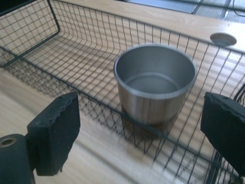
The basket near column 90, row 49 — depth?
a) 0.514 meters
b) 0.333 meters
b) 0.333 meters

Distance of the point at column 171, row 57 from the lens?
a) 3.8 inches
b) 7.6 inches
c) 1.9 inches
b) 7.6 inches

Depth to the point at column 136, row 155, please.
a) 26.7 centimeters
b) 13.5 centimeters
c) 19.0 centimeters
c) 19.0 centimeters

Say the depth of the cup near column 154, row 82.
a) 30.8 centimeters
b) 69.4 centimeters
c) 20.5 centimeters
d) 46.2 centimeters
c) 20.5 centimeters

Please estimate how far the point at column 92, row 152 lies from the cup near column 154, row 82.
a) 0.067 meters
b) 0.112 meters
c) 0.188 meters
b) 0.112 meters

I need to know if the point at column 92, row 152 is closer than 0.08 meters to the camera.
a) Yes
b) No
b) No

